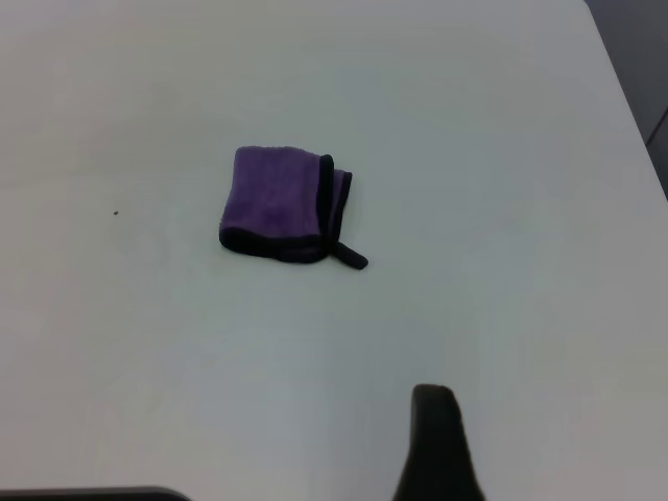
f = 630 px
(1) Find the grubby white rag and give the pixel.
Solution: not in this picture
(2) Find the distance between the rag and the camera. In inches, please.
Solution: roughly 22.5 in
(3) How far into the scene is the spot at (323, 264), counting from the camera in inches?
Solution: roughly 22.3 in
